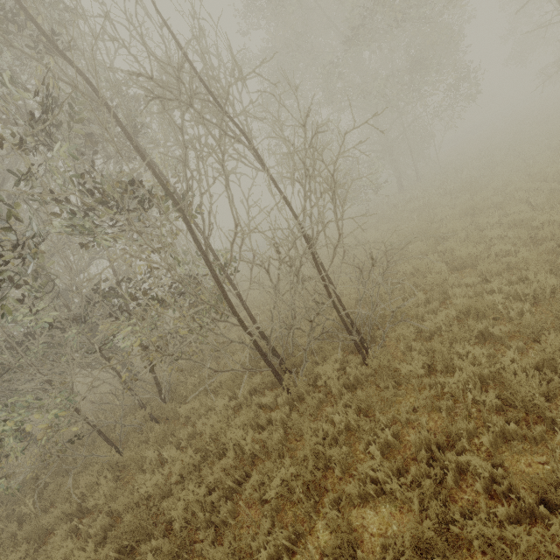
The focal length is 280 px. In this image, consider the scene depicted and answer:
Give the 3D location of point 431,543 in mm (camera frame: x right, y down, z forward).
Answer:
(1548, 2690, 2855)

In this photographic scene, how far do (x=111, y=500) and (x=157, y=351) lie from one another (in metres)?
4.05

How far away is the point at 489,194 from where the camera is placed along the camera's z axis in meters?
10.6

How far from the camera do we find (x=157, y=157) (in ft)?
24.6

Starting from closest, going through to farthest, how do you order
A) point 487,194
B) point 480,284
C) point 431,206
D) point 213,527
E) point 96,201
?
point 213,527 → point 96,201 → point 480,284 → point 487,194 → point 431,206

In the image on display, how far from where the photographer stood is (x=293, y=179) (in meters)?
5.68

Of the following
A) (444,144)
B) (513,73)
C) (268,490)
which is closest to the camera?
(268,490)

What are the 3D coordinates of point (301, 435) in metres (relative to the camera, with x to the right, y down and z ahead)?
(0.41, 3.00, 5.41)

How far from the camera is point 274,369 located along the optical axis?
6281 millimetres

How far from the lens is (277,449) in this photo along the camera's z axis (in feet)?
16.6

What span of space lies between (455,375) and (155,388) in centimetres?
858

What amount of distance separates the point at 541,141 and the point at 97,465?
70.3 ft

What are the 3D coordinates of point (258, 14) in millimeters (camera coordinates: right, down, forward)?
(-971, -12026, 12680)

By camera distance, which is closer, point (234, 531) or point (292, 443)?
point (234, 531)

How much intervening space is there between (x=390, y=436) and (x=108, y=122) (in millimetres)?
9515

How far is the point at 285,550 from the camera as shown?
12.1 feet

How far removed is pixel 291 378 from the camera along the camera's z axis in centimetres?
638

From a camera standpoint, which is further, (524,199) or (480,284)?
(524,199)

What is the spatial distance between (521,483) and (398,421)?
166 centimetres

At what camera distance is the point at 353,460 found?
448 cm

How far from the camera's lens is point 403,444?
434 cm

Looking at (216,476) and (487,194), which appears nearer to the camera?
(216,476)

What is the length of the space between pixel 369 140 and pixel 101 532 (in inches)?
997
